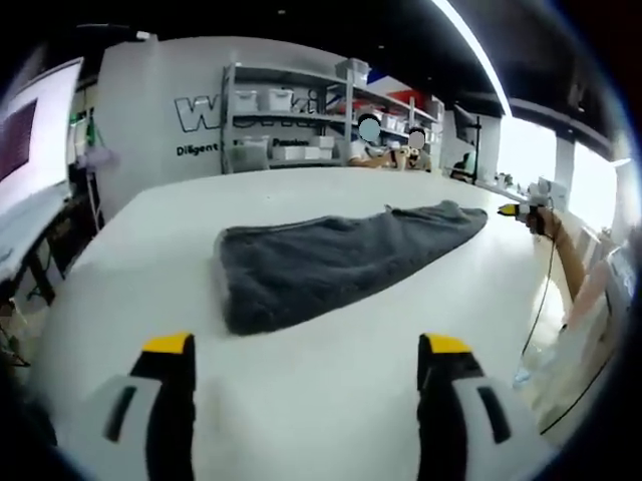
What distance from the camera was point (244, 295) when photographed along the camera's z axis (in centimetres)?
17.0

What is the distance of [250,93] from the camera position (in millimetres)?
1729

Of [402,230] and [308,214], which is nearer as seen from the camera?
[402,230]

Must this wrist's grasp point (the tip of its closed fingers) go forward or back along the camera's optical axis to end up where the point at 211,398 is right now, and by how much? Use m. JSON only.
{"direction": "back", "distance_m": 0.021}

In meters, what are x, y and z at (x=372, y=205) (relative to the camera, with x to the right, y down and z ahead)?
(0.147, -0.091, 0.526)

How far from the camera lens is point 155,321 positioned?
0.510 feet

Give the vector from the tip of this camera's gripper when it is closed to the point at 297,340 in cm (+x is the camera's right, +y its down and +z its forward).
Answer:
(-1.3, 3.3, 3.9)

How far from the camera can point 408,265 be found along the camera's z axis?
256mm

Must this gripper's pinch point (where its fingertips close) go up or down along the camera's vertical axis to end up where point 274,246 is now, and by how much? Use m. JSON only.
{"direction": "up", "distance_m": 0.044}

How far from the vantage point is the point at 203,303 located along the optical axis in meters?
0.192

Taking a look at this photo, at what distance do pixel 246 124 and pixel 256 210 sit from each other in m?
2.451

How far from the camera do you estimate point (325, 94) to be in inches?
105.68

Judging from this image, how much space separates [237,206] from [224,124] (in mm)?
2356

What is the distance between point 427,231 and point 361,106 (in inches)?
145.24

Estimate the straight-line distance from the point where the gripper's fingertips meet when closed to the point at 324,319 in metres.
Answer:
0.067

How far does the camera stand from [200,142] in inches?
82.04

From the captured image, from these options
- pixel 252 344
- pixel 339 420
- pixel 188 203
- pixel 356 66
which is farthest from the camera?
pixel 356 66

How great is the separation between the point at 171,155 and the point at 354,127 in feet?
8.730

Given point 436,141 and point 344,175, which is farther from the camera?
point 436,141

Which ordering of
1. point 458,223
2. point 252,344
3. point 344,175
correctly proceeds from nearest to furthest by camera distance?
point 252,344 < point 458,223 < point 344,175

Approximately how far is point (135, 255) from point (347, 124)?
8.899ft

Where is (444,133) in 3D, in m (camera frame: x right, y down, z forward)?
(3.478, -2.884, 4.339)

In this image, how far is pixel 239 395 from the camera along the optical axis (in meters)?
0.111

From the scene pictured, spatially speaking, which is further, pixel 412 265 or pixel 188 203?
pixel 188 203

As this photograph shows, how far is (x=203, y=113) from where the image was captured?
1.943 meters

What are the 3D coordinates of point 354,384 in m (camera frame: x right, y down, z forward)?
(0.028, 0.104, 0.125)

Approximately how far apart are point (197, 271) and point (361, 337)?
0.694 ft
